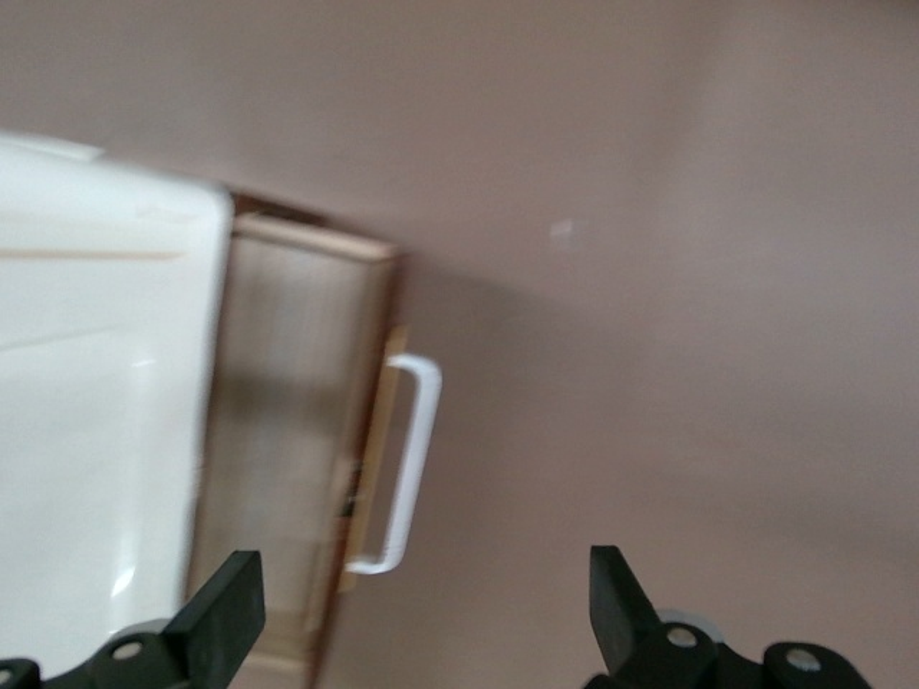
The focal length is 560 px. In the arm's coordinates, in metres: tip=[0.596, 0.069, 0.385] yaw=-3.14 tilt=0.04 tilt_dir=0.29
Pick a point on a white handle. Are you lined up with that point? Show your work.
White handle: at (425, 372)
Spot straight below the gripper: (464, 337)
Gap right in the picture: about -0.038 m
Gap up in the picture: about -0.035 m
Picture right, in the arm's axes = (cos(yaw), sin(yaw)) = (cos(-3.14), sin(-3.14)) = (-1.000, -0.002)
Picture up, in the arm's axes = (-sin(yaw), cos(yaw)) = (0.002, -1.000)
Move = gap right * picture right + gap up * picture up = -0.038 * (-1.000, -0.002) + (-0.035) * (0.002, -1.000) = (0.038, 0.035) m
Target = tip + move = (0.596, 0.069) + (0.038, 0.035) = (0.634, 0.104) m
Length of the move = sqrt(0.038^2 + 0.035^2) = 0.052 m
Lined up (within 0.02 m)? 0.052 >= 0.02, so no
